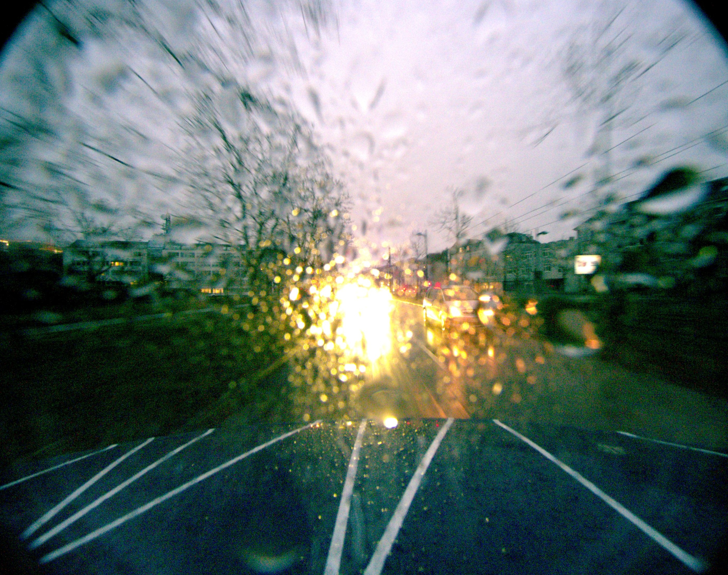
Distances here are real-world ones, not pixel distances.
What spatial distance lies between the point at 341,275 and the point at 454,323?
42172 mm

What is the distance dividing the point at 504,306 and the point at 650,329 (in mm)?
10175

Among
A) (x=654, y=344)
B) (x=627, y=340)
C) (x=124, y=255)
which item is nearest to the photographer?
(x=654, y=344)

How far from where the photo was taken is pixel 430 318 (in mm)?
10631

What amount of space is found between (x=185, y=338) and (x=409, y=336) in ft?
24.5

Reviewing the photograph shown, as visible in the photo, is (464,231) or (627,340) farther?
(464,231)

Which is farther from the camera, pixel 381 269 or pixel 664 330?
pixel 381 269

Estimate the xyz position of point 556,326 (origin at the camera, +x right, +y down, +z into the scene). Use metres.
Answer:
(6.92, 1.29, 9.26)

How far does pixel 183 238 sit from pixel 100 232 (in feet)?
95.2

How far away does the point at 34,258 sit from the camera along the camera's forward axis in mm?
24656

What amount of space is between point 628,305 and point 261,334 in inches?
815

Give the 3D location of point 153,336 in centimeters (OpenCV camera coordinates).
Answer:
(-752, 164, 906)

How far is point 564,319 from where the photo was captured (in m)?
11.1

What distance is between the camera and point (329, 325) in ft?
40.5

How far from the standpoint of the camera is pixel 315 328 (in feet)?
33.0

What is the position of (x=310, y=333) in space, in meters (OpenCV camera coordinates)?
(-1.99, 1.54, 9.20)

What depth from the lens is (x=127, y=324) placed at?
1185 centimetres

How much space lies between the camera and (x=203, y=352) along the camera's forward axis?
6.70m

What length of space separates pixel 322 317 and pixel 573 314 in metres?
13.0

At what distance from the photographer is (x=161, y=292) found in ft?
138

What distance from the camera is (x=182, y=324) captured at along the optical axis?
12.1 m

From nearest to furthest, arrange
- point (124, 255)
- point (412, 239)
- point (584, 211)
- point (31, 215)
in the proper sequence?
point (31, 215), point (584, 211), point (412, 239), point (124, 255)

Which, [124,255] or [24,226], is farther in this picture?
[124,255]
